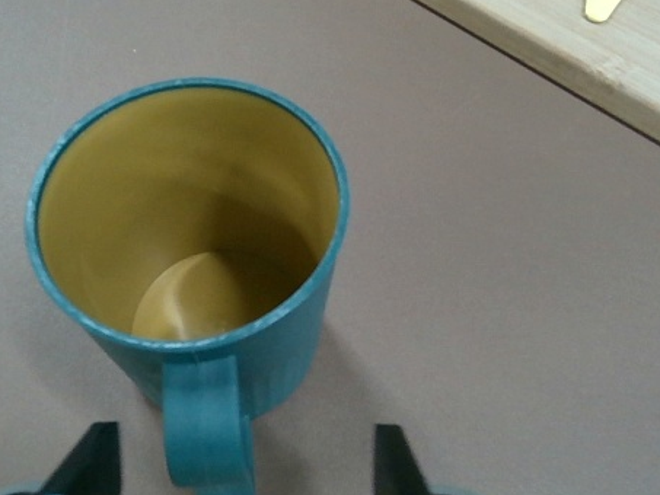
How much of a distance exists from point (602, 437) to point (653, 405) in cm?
2.6

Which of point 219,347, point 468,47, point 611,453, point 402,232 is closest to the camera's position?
point 219,347

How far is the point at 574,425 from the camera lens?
21.9 centimetres

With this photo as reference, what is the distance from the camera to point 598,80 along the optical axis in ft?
0.972

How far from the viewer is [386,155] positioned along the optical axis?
280 millimetres

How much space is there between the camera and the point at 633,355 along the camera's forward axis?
0.236 meters

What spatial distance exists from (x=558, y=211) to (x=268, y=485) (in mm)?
177

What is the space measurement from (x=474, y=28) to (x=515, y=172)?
0.098 metres

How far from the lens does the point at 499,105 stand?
0.301 metres

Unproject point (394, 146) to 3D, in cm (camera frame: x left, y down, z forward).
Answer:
(-3.1, -5.0, 28.3)

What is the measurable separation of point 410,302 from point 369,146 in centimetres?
8.5

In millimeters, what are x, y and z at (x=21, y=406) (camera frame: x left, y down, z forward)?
(118, 61, 205)

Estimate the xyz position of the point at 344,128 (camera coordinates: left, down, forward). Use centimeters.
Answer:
(-0.7, -6.0, 28.7)

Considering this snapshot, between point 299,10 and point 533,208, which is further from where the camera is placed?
point 299,10

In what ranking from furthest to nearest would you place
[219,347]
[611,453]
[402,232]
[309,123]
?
[402,232] → [611,453] → [309,123] → [219,347]

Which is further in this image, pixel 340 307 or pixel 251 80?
pixel 251 80

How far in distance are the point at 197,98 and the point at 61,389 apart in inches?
4.98

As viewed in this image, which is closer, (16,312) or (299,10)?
(16,312)

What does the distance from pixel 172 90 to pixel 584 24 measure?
0.246 m

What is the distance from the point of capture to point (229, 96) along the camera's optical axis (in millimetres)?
166

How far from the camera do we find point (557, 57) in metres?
0.304

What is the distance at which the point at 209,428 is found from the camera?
4.98 inches

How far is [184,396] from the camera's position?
0.127 m
